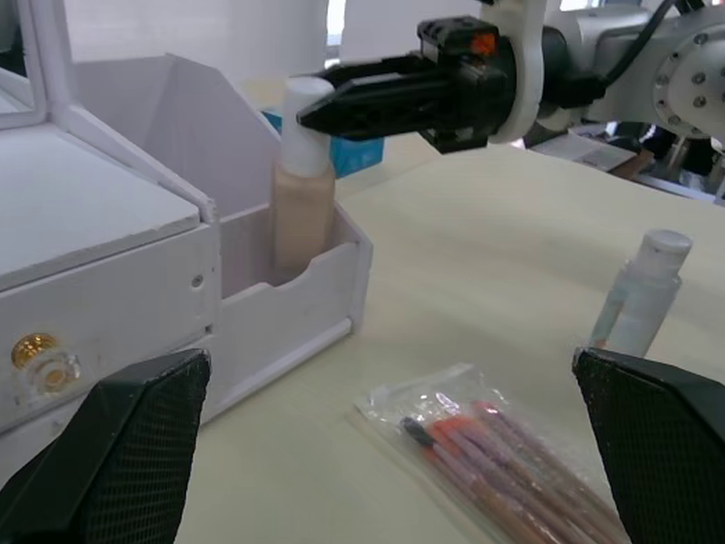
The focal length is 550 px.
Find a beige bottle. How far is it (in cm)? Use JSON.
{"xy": [303, 201], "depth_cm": 29.2}
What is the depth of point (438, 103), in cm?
26.7
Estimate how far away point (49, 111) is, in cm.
26.5
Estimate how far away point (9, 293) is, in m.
0.168
